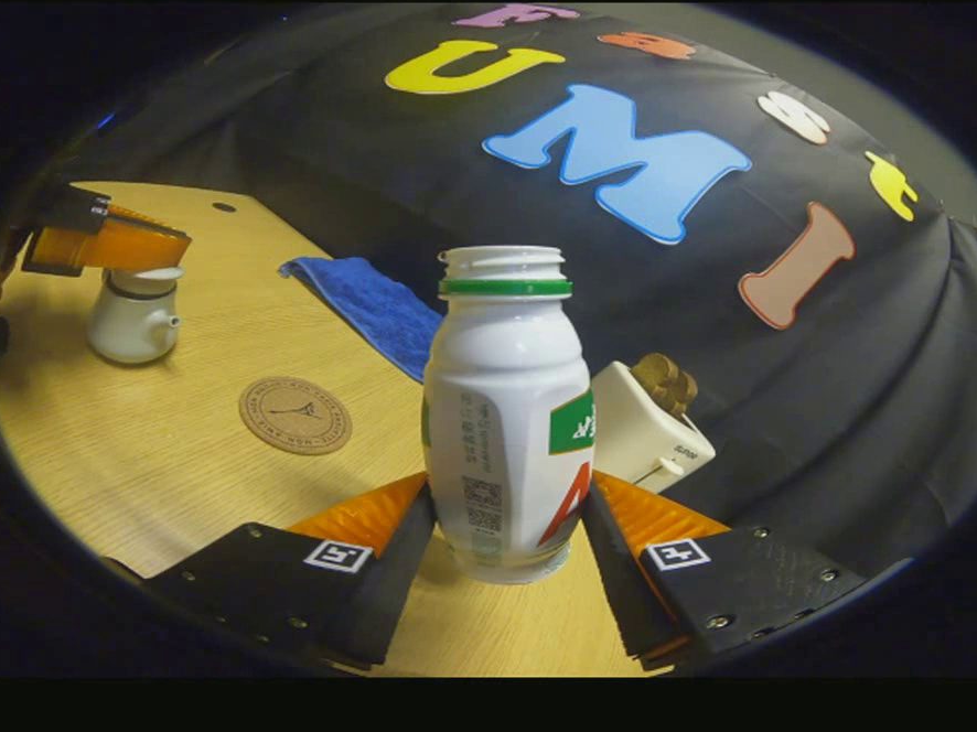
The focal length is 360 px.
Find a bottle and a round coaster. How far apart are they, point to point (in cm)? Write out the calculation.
Bottle: pixel (506, 405), depth ~ 9.3 cm
Round coaster: pixel (296, 416), depth ~ 21.2 cm
Difference in the image plane ~ 13.5 cm
Depth difference = 21.2 - 9.3 = 11.9 cm
Total distance = sqrt(difference in the image plane**2 + depth difference**2) = sqrt(13.5**2 + 11.9**2) = 18.0 cm
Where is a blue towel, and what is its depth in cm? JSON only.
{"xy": [378, 305], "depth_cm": 39.5}
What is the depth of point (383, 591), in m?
0.074
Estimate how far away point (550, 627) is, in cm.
18.3
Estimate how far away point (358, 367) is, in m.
0.311
